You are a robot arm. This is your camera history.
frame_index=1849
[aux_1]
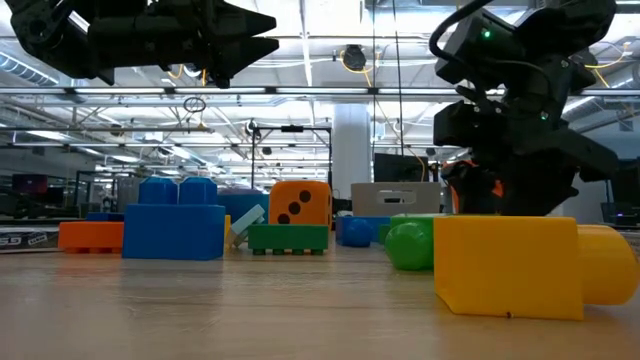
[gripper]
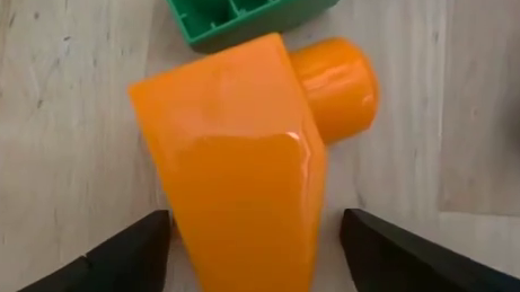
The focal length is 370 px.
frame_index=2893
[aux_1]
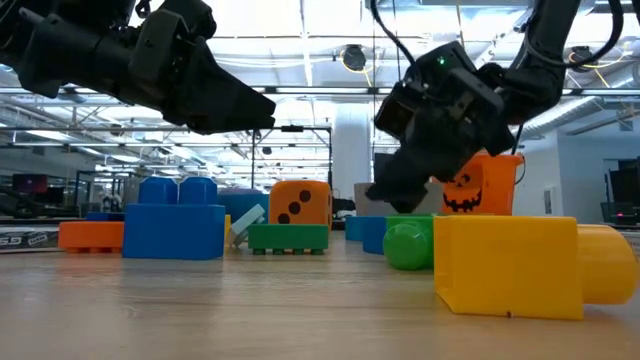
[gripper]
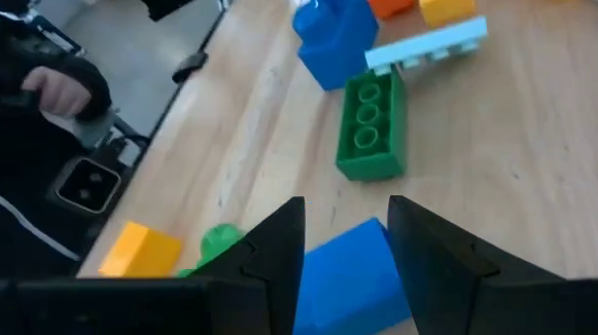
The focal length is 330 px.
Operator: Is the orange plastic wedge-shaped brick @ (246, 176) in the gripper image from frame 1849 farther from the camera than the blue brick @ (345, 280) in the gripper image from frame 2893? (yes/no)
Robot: No.
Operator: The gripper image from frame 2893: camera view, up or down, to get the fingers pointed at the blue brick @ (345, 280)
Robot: Down.
